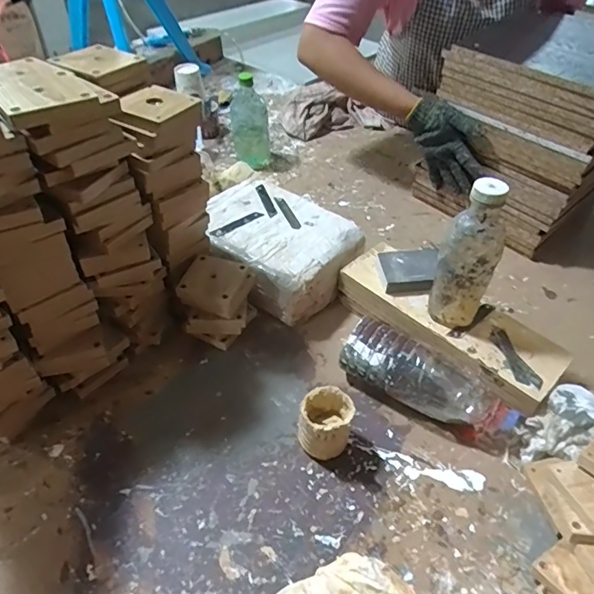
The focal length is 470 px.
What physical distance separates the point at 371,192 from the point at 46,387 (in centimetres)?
72.7

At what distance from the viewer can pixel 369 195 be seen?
1020mm

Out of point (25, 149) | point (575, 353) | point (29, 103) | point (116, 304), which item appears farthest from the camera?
point (575, 353)

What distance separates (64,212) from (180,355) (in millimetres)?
279

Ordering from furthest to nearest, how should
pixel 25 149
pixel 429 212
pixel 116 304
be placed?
pixel 429 212
pixel 116 304
pixel 25 149

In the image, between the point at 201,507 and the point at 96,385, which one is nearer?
the point at 201,507

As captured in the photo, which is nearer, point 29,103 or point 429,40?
point 29,103

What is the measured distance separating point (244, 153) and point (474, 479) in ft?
2.637

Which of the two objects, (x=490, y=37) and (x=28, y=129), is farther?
(x=490, y=37)

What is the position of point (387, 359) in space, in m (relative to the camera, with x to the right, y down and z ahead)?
(0.122, 0.083, 0.630)

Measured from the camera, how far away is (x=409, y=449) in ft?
2.032

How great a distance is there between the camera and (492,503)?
57.2cm

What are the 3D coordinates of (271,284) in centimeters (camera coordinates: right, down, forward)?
(-3.9, -1.9, 71.7)

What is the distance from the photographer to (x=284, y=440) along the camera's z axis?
617 mm

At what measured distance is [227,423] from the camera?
2.081 ft

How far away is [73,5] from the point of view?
1.141 metres

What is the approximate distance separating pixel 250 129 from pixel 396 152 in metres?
0.344

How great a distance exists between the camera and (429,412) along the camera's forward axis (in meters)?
0.635

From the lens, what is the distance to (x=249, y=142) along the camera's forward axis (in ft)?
3.427

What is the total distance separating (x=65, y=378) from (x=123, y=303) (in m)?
0.118

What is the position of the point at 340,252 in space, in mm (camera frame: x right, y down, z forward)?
(71, -72, 762)

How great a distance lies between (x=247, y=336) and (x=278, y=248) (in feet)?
0.483

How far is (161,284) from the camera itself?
67.7 centimetres
